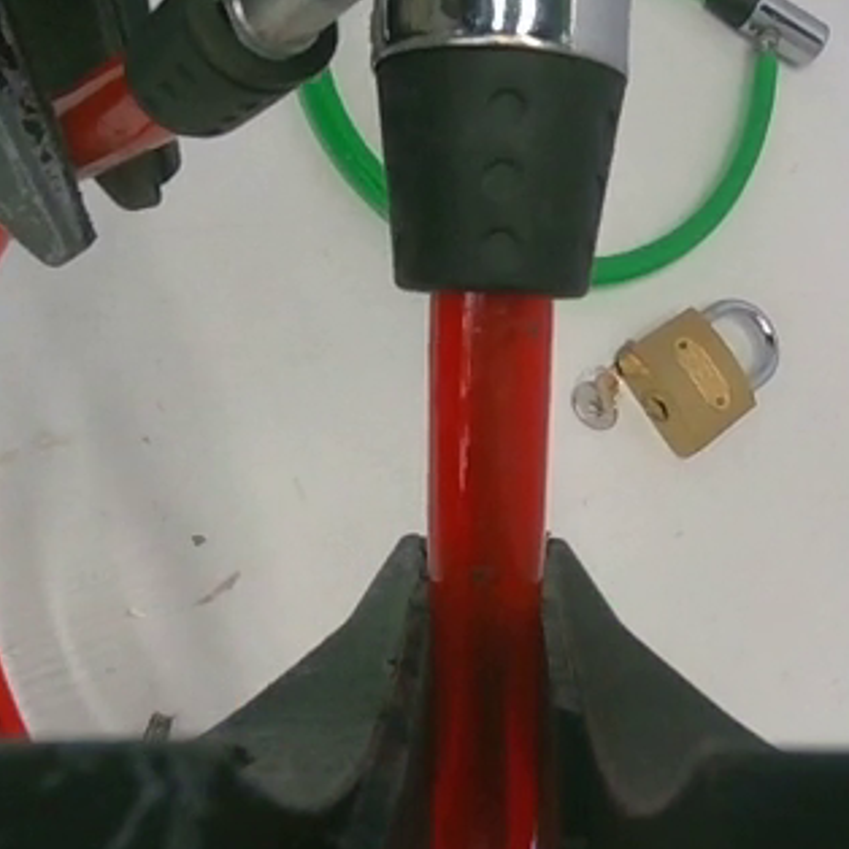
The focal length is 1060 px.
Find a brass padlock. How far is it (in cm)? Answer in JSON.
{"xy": [685, 374], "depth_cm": 40.4}
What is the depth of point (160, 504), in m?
0.323
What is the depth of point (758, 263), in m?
0.460
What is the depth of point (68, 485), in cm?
31.3
